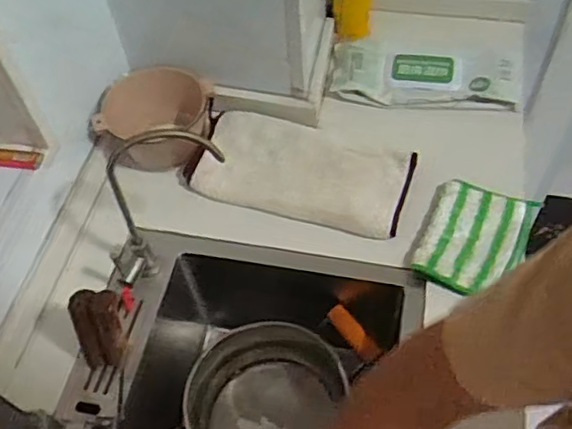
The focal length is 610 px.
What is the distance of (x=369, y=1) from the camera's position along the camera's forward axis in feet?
3.439

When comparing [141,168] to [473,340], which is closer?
[473,340]

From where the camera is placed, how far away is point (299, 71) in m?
1.147

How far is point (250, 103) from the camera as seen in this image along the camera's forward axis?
920mm

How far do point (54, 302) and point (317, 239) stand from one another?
13.61 inches

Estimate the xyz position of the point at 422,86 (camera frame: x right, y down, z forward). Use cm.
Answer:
(21.2, -19.9, 94.7)

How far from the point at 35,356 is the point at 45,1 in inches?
17.75

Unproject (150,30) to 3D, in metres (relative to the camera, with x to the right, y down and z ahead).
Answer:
(-0.235, -0.320, 1.061)

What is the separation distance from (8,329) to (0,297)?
0.039 metres

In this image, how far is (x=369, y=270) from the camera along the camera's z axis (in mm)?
795

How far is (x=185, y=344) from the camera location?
952mm

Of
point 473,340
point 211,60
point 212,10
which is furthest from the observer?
point 211,60

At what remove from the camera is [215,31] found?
42.17 inches

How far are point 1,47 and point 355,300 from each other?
0.521m

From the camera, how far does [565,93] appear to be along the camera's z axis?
1.206 metres

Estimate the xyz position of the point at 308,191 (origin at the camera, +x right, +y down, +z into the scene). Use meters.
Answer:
(0.031, -0.031, 0.852)

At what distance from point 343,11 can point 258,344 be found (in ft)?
1.897

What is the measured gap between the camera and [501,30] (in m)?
1.032

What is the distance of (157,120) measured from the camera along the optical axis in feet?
3.096

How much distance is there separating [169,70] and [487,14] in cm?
56.1

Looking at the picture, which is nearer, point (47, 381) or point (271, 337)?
point (47, 381)

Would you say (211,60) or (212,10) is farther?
(211,60)

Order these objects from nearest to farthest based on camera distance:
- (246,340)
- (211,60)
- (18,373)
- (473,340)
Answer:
(473,340), (18,373), (246,340), (211,60)
